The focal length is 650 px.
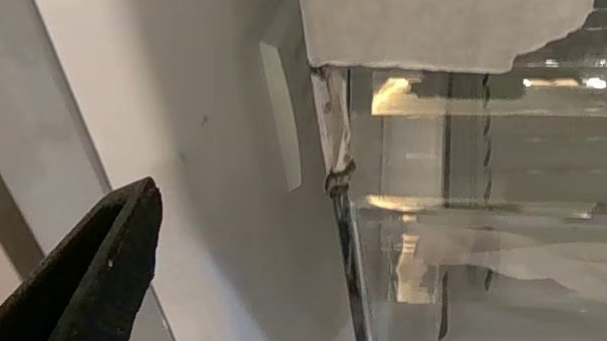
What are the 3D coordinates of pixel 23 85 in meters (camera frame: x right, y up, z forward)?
(-0.061, 0.018, 0.150)

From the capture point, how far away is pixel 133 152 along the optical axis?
0.157m

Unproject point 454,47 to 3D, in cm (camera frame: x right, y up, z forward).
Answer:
(3.6, 2.9, 15.2)

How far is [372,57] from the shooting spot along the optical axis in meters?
0.153

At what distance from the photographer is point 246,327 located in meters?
0.206

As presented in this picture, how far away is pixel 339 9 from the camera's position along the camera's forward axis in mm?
147

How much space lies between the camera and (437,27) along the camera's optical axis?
0.487 ft

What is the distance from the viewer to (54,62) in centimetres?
14.6

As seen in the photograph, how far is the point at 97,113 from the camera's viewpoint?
151mm

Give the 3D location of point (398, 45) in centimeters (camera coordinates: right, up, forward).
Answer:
(2.2, 2.9, 15.1)

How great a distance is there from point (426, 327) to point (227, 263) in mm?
76

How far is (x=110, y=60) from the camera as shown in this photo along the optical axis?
14.4 cm

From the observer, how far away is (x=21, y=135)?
0.159 m
